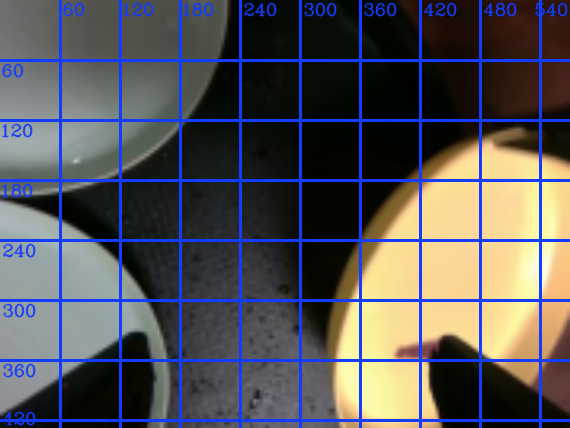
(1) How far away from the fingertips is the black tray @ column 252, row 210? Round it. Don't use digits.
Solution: fourteen centimetres
